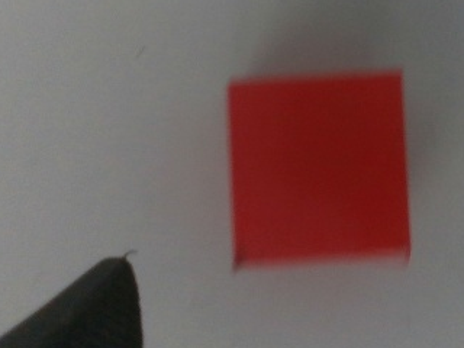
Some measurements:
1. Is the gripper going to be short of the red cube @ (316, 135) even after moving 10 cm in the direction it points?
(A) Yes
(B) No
(B)
